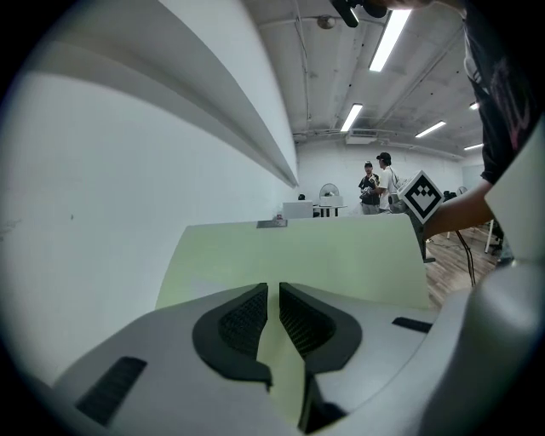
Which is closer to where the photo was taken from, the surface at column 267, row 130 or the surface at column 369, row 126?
surface at column 267, row 130
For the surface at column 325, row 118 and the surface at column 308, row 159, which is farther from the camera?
surface at column 308, row 159
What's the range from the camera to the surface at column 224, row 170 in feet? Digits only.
1.9
